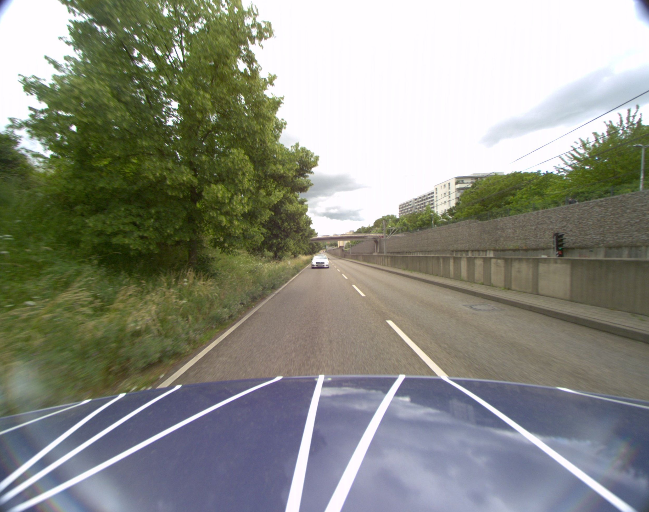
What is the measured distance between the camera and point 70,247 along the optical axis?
6.92 metres

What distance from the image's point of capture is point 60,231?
6.73 metres

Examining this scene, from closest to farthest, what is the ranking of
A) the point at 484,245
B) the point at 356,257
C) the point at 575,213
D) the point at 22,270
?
the point at 22,270
the point at 575,213
the point at 484,245
the point at 356,257

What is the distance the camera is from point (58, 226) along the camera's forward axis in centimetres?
689

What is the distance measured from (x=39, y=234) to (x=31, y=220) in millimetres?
853

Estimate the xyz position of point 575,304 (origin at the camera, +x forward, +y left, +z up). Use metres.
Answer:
(5.55, -5.77, -1.11)

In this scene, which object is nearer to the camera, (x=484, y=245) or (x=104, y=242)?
(x=104, y=242)

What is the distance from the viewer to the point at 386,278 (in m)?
14.5

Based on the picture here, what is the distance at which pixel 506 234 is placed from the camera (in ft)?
65.9

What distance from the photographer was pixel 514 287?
7292mm

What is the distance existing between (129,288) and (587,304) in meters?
10.6

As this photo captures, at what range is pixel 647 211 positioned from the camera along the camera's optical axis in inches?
451

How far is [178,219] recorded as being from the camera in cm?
665

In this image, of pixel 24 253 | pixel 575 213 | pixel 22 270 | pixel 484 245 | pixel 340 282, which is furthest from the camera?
pixel 484 245

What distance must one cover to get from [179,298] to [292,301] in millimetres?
3600

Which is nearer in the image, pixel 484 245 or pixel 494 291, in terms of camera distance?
pixel 494 291

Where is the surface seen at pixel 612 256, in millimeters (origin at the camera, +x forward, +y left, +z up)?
(12270, -14654, -10)

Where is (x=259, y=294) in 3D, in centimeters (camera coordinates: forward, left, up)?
(810, 223, -132)

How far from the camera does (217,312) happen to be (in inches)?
228

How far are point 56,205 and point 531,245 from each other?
86.1 ft

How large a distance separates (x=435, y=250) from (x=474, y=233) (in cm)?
847

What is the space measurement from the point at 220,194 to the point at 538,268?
8.50m
